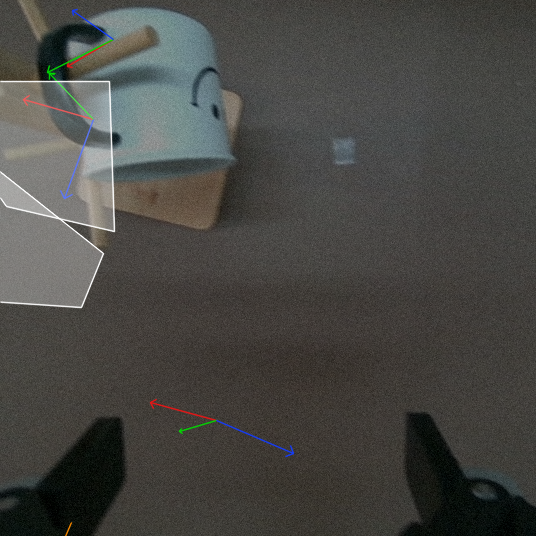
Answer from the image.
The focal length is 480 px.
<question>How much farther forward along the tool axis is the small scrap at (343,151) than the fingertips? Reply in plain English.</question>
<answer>The approach depth from the fingertips to the small scrap at (343,151) is about 40.6 cm.</answer>
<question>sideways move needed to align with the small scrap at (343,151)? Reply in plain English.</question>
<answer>Lining my fingers up with the small scrap at (343,151) takes a sideways move of 6.3 cm right.</answer>
